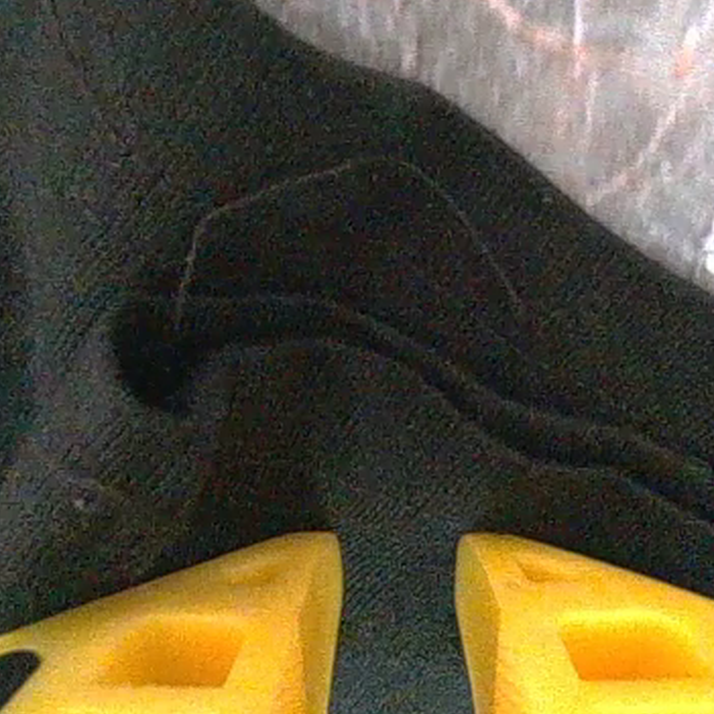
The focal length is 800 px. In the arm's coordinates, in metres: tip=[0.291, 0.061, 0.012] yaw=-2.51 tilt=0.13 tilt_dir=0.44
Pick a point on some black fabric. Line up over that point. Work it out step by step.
Black fabric: at (131, 289)
Where the gripper would land: (402, 567)
Offset right in the image ~ -0.026 m
Offset up in the image ~ 0.037 m
Image right, in the arm's axes = (cos(yaw), sin(yaw)) = (cos(-2.51), sin(-2.51)) = (-0.807, -0.590)
Image up, in the arm's axes = (-sin(yaw), cos(yaw)) = (0.590, -0.807)
Move = offset right * image right + offset up * image up = -0.026 * (-0.807, -0.590) + 0.037 * (0.590, -0.807) = (0.043, -0.015) m
New position = tip + move = (0.291, 0.061) + (0.043, -0.015) = (0.334, 0.046) m
Distance to move = sqrt(0.043**2 + (-0.015)**2) = 0.046 m
Lined up already (within 0.02 m)? 0.046 >= 0.02, so no
